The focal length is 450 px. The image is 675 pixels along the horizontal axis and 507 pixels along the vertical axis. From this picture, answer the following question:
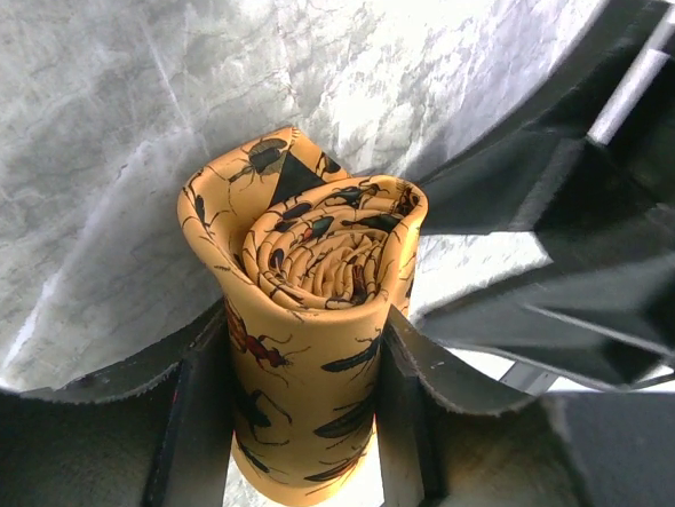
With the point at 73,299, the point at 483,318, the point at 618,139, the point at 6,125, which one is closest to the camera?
the point at 6,125

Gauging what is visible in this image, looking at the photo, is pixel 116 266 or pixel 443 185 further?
pixel 443 185

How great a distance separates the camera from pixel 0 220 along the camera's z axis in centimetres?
10.0

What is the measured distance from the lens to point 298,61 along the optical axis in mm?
136

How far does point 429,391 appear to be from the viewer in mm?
73

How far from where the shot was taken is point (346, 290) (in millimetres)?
121

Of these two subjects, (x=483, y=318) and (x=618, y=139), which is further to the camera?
(x=618, y=139)

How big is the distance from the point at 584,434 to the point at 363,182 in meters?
0.112

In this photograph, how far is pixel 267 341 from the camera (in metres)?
0.098

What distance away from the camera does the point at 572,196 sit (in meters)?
0.185

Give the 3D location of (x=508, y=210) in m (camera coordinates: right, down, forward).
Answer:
(0.073, -0.019, 0.193)

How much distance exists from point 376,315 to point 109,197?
75mm

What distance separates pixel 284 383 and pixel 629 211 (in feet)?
0.455

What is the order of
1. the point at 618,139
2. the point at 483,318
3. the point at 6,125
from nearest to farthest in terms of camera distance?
the point at 6,125 → the point at 483,318 → the point at 618,139

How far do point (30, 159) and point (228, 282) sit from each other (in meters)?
0.054

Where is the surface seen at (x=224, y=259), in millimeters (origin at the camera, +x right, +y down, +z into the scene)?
(-25, 1, 99)

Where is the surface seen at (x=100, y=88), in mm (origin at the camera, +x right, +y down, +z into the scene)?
(-56, -39, 103)

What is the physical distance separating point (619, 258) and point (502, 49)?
0.398 feet

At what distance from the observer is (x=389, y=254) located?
0.118 meters

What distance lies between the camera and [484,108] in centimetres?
21.2

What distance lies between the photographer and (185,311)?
145 mm

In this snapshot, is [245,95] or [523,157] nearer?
[245,95]

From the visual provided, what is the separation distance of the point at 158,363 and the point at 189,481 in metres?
0.023
